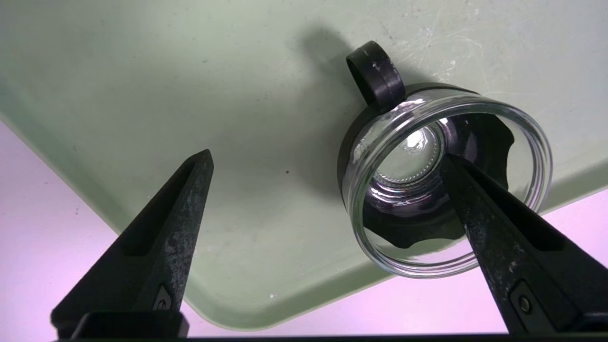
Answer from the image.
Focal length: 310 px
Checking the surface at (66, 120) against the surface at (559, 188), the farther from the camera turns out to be the surface at (559, 188).
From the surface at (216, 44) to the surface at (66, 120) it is eight centimetres.
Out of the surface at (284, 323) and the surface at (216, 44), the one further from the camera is the surface at (284, 323).
